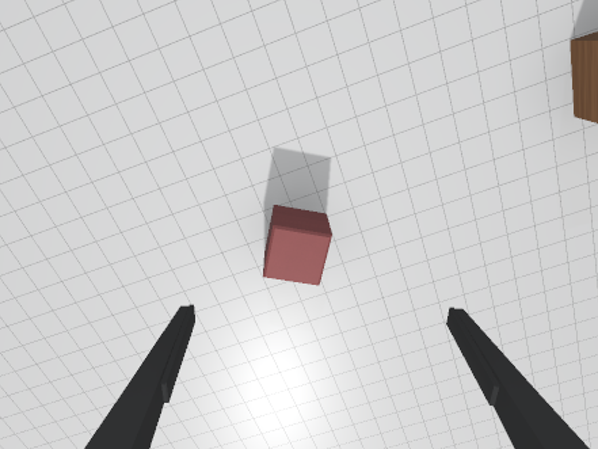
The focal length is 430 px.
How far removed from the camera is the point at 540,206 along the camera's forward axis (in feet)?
0.865

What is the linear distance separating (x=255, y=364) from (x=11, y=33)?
24.3 cm

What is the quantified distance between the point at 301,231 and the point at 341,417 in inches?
6.91

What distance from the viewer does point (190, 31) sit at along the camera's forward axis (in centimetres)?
21.5

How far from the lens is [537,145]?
9.76 inches

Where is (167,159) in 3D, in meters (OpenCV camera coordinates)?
(-0.075, -0.037, 0.241)

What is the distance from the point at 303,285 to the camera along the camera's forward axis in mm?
279

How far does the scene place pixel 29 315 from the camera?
0.916ft

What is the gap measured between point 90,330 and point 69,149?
4.84 inches

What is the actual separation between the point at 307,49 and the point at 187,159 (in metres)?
0.089

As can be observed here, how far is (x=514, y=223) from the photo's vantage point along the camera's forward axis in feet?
0.877

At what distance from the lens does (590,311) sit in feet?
0.975

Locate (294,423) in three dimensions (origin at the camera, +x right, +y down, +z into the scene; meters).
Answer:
(-0.003, 0.151, 0.328)

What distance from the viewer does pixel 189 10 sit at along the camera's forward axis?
0.693 ft
